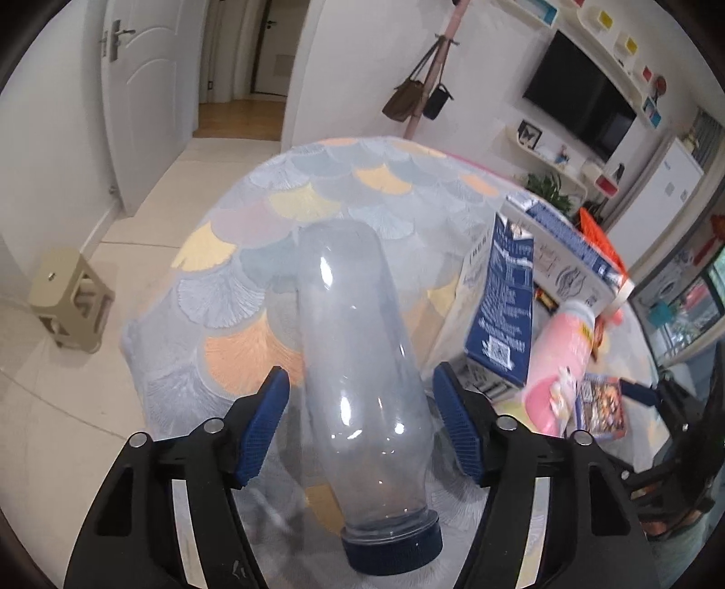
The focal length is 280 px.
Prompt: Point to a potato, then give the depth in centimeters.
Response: No potato in this image.

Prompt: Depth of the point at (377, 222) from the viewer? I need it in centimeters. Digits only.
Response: 21.3

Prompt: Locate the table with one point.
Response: (317, 190)

